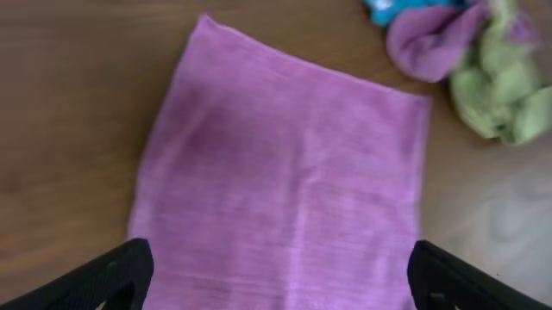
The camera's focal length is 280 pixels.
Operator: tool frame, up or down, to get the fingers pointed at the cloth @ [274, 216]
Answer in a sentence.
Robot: For pointing at the cloth @ [274, 216], the required vertical shift in the gripper's own frame is down.
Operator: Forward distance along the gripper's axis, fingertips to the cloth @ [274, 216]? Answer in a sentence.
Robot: For the fingertips to be even with the cloth @ [274, 216], the arm must advance 0.150 m.
